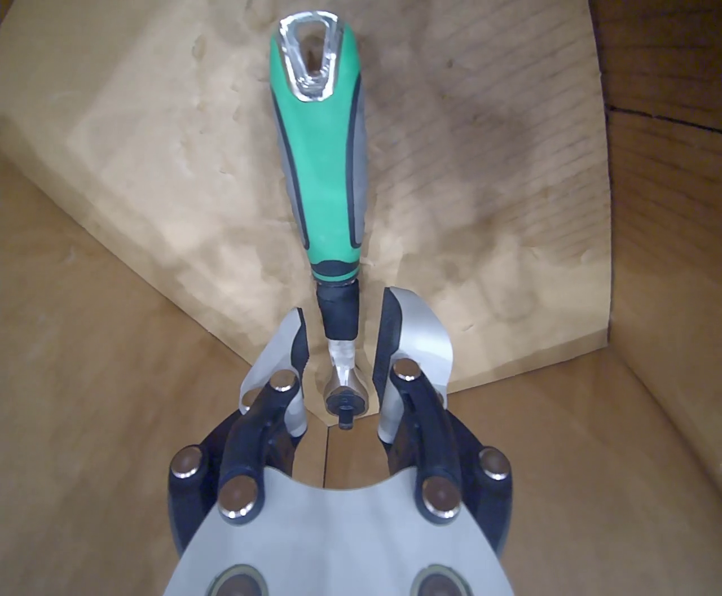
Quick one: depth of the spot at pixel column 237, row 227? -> 133 millimetres.
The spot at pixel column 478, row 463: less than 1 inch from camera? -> No.
